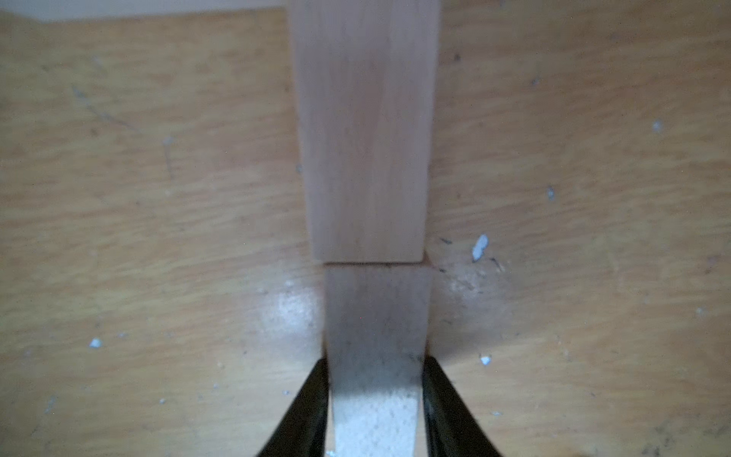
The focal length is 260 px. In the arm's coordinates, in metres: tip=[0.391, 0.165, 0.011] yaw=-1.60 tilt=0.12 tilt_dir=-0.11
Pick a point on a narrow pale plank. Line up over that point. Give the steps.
Narrow pale plank: at (361, 356)
Going straight down, the gripper lands at: (370, 372)
Error right in the image ≈ -0.003 m
Error up in the image ≈ 0.013 m
Image right, in the arm's axes = (cos(yaw), sin(yaw)) = (cos(-1.60), sin(-1.60)) = (-0.029, -1.000)
Image up, in the arm's axes = (-sin(yaw), cos(yaw)) = (1.000, -0.029)
Move = error right * image right + error up * image up = -0.003 * (-0.029, -1.000) + 0.013 * (1.000, -0.029) = (0.013, 0.003) m
Goal = tip + move = (0.391, 0.165) + (0.013, 0.003) = (0.404, 0.168) m
Length of the move = sqrt(0.013^2 + 0.003^2) = 0.013 m
Lined up before moving (within 0.02 m)? 0.013 < 0.02, so yes
